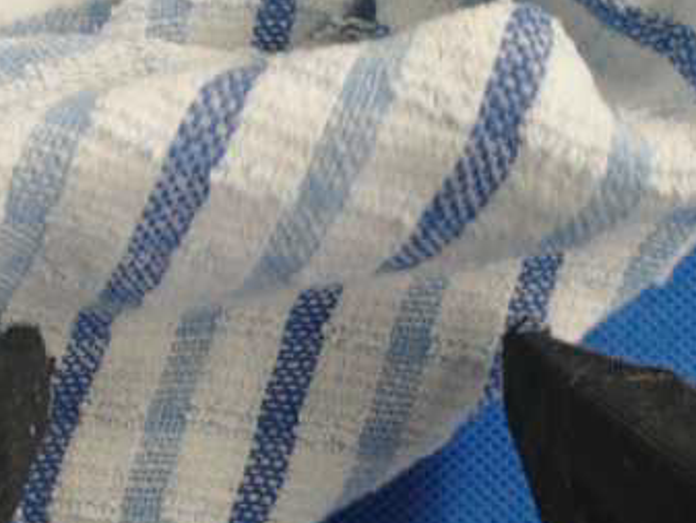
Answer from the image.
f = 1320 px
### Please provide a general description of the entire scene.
A rumpled white cloth with alternating dark and light blue stripes fills most of the view. A textured, bright blue surface is visible at the lower right and along the right side. Two dark gripper fingers enter from the left and right edges.

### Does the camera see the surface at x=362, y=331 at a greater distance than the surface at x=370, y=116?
yep

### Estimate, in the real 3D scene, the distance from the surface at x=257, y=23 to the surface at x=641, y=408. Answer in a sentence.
Taking depth into account, the surface at x=257, y=23 and the surface at x=641, y=408 are 7.1cm apart.

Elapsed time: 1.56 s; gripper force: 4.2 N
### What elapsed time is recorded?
The recorded elapsed time is 1.56 s.

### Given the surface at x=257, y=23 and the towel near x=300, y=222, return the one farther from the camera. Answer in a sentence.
Between the surface at x=257, y=23 and the towel near x=300, y=222, the greater distance from the camera belongs to the surface at x=257, y=23.

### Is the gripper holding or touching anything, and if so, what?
The gripper's dark fingers appear to be at or against a striped cloth, but it is not clear whether they are gripping it.

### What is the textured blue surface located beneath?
Under the striped cloth.

